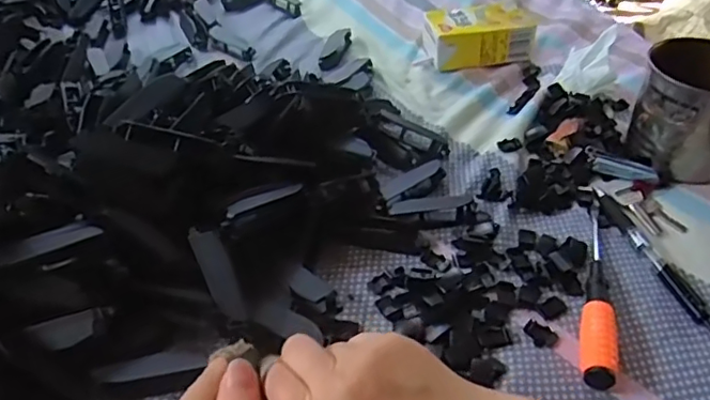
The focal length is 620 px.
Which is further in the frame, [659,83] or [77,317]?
[659,83]

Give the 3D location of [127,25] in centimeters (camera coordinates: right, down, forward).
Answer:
(-27.8, -21.4, 76.1)

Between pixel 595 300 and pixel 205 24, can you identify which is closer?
pixel 595 300

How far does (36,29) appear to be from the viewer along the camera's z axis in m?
0.71

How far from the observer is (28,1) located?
759 mm

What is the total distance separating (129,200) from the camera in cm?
41.2

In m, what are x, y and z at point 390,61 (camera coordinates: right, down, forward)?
(0.039, -0.152, 0.669)

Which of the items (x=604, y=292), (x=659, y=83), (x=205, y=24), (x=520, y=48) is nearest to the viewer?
(x=604, y=292)

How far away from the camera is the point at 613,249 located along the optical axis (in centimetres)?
44.9

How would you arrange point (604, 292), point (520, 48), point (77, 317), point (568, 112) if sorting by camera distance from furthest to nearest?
point (520, 48) > point (568, 112) > point (604, 292) > point (77, 317)

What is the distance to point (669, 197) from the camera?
49.0 centimetres

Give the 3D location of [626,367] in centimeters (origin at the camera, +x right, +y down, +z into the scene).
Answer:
(16.8, 10.3, 37.7)

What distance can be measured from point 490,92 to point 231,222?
31.6cm

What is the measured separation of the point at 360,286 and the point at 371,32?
1.275 feet

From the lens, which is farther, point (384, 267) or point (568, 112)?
point (568, 112)

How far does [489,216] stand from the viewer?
0.47 meters

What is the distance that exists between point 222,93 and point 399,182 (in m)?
0.16

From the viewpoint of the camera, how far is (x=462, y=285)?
0.42 metres

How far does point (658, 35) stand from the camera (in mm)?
2478

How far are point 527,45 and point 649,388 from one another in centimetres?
39.1

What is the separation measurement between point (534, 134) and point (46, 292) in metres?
0.41

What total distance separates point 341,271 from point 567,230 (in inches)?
6.84

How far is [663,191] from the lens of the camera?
49.5 cm
